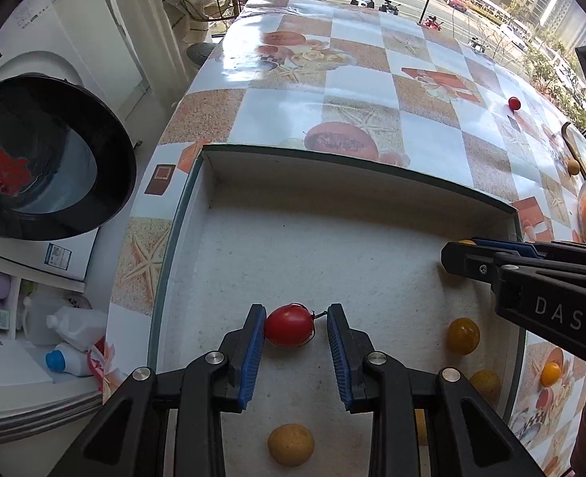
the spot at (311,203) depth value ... 148 mm
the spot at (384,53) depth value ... 211 mm
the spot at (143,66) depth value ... 633 mm
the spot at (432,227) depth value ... 145 mm
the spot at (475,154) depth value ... 171 mm
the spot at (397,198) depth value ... 140 mm
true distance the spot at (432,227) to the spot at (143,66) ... 1039 mm
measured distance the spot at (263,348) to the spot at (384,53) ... 310 mm
